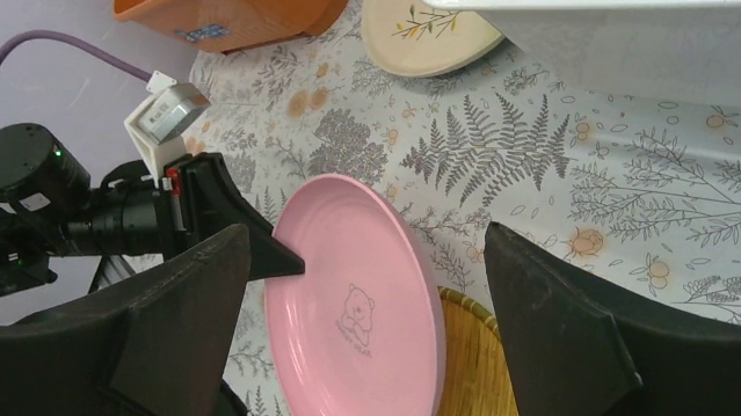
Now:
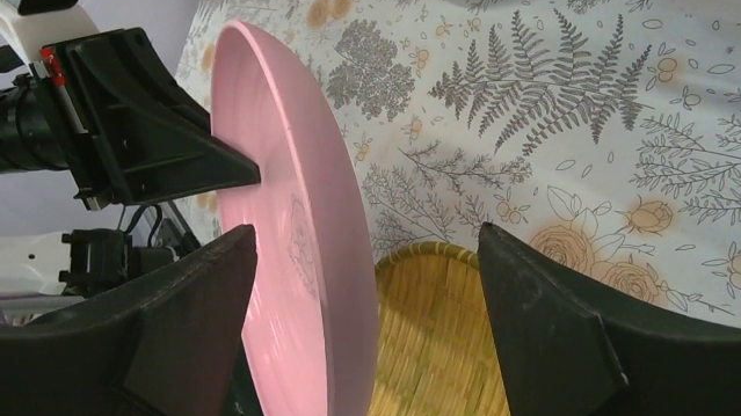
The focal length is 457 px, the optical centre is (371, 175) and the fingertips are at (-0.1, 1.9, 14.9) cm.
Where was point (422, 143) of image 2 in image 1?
[398, 205]
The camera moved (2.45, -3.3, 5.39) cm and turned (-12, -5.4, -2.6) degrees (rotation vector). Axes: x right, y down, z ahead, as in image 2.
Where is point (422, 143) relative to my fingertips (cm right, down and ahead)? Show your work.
Match in image 1: (398, 205)
Lens distortion: small
Without the rotation = (398, 205) rotated by (12, 5.4, 2.6) degrees = (443, 111)
Shift in y = 111 - 143 = -32 px
Pixels from centre = 111 - 175 = -64 px
Depth = (focal length · move down - pixels from centre · move ahead) / shift = (457 · (-3.3) - (-64) · 5.39) / (-32) = (-1508.1 - (-344.96)) / (-32) = -1163.14 / (-32) = 36.3 cm
Right of the camera = (x - centre x) · depth / focal length = (422 - 371) · 36.3 / 457 = 4.1 cm
Down from the camera = (y - centre y) · depth / focal length = (143 - 175) · 36.3 / 457 = -2.5 cm
From the fingertips = (right, down, depth) - fingertips = (4.1, -2.5, 36.3) - (-0.1, 1.9, 14.9) = (4.2, -4.4, 21.4) cm
Would closing now pinch that exact spot? no
